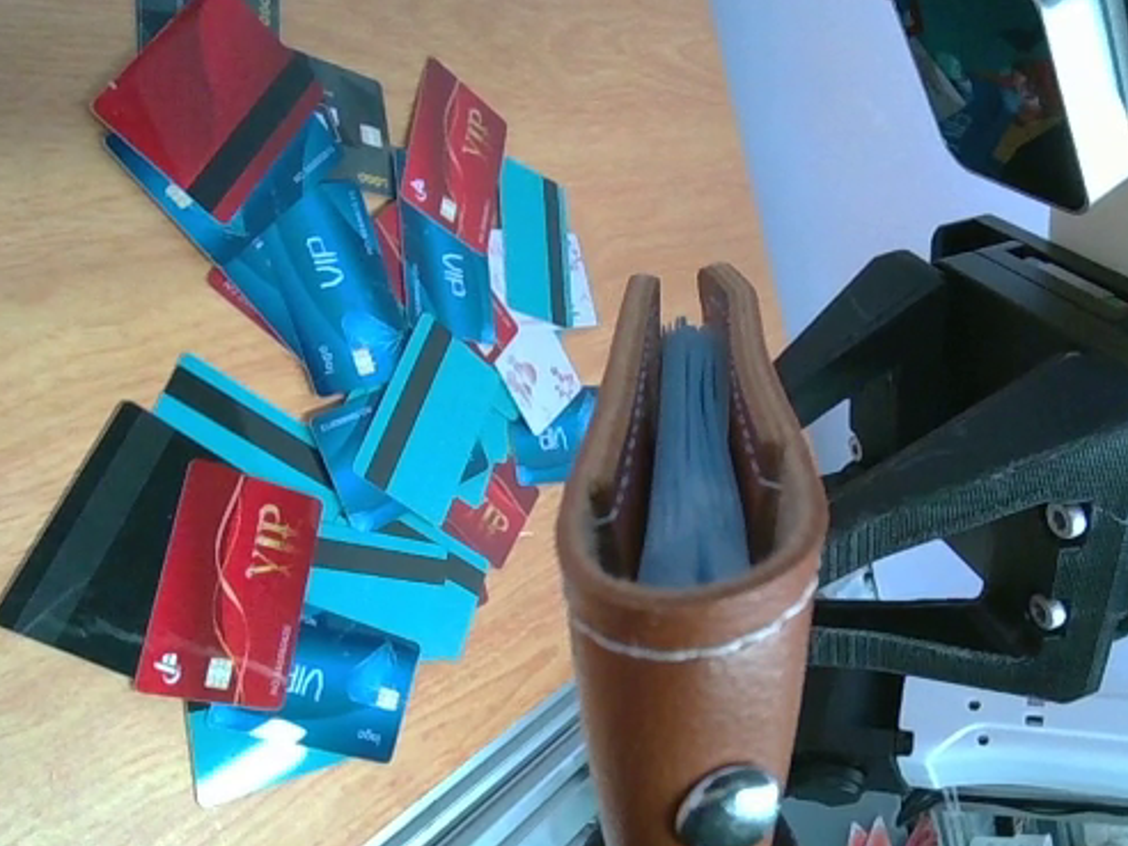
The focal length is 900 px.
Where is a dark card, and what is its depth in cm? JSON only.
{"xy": [81, 597], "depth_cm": 29.2}
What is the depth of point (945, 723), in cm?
45.9
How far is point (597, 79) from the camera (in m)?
0.541
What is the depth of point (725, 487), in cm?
7.1
